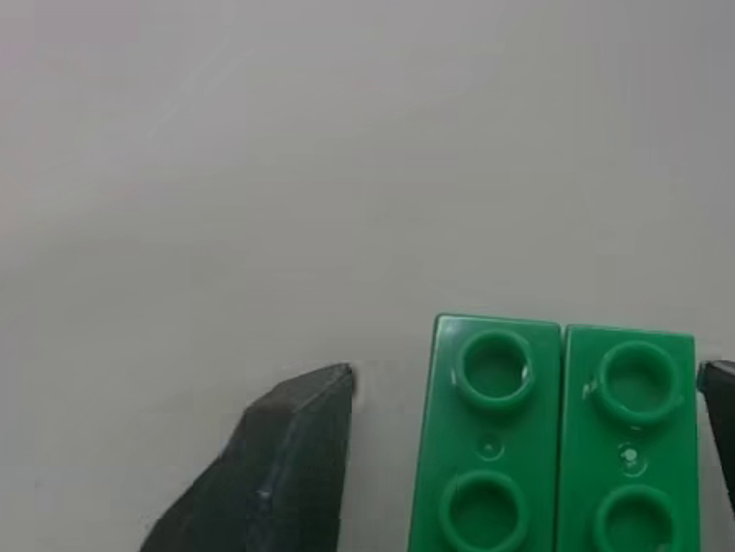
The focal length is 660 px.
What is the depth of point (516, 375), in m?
0.09
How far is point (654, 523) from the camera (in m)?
0.08
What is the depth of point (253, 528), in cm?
6.2
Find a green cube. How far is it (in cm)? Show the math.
Position in the image: (484, 494)
Opposite edges: (421, 449), (556, 461)
Size in the image = sqrt((556 - 421)**2 + (461 - 449)**2) = 136 px
Physical size ~ 1.8 cm
Distance from the camera = focal length * physical size / size in the image = 660 * 1.8 / 136 = 8.7 cm
